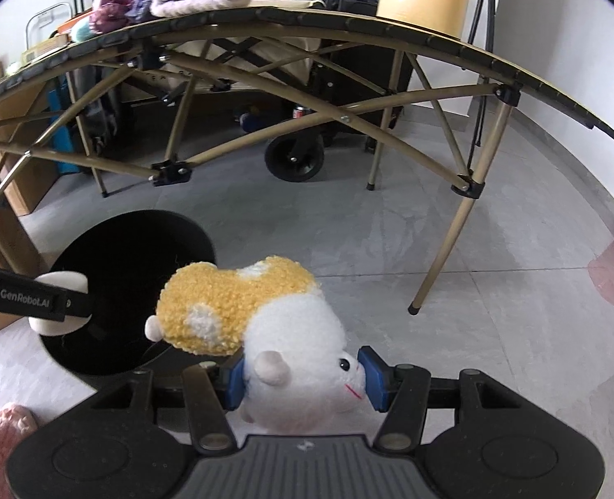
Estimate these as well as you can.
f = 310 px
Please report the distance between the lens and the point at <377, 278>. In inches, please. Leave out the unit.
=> 25.7
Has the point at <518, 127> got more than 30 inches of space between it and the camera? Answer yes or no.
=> yes
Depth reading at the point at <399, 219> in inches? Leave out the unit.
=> 31.7
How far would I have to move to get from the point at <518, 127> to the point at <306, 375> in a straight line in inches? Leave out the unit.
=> 104.2
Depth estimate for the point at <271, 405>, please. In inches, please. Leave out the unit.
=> 4.1
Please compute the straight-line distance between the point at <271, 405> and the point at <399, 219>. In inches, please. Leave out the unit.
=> 30.0
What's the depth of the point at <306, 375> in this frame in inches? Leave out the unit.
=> 4.3
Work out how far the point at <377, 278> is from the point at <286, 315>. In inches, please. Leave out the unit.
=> 21.4
